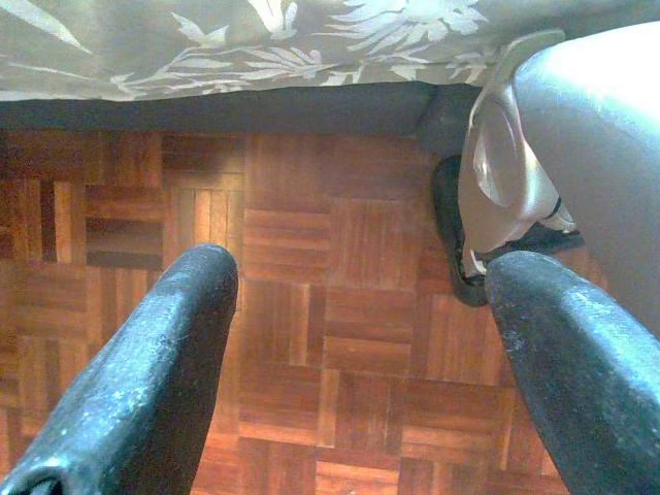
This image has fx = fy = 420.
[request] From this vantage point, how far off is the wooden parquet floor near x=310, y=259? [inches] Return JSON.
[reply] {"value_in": 25.7}
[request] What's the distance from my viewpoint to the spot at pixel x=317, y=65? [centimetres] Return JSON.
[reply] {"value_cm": 28.3}
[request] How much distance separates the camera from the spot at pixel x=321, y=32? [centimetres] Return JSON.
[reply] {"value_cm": 23.0}
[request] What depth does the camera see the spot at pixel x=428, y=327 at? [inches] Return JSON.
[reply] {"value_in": 25.5}
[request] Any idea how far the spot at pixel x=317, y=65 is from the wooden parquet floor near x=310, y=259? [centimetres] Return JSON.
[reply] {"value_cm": 39.9}
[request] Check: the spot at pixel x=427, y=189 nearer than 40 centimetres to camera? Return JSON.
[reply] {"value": false}
